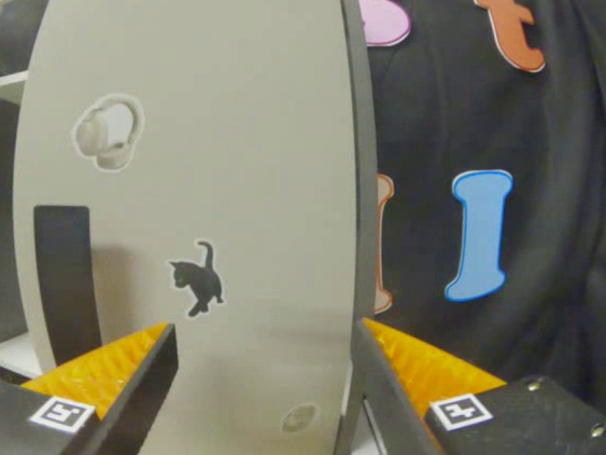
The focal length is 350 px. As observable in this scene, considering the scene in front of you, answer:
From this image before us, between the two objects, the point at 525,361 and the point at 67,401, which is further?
the point at 525,361

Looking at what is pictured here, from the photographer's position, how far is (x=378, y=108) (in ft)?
2.034

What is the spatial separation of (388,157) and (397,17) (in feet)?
1.161

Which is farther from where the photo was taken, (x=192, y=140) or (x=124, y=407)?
(x=192, y=140)

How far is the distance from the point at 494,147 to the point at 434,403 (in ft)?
2.369

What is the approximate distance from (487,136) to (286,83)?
57.0cm

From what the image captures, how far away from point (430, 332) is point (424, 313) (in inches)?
2.45

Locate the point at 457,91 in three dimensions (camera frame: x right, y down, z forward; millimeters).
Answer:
(338, -310, 622)

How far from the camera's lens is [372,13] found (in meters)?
0.585

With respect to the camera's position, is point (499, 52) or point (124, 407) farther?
point (499, 52)

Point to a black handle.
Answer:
[62, 273]

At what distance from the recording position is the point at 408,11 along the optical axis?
1.926 ft

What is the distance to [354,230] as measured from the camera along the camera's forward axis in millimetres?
298

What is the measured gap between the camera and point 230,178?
246 millimetres

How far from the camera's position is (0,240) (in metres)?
0.374

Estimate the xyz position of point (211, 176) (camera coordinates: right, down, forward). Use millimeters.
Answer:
(-66, -41, 239)

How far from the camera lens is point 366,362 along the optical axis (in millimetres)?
134

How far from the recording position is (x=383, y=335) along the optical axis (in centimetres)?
14.1
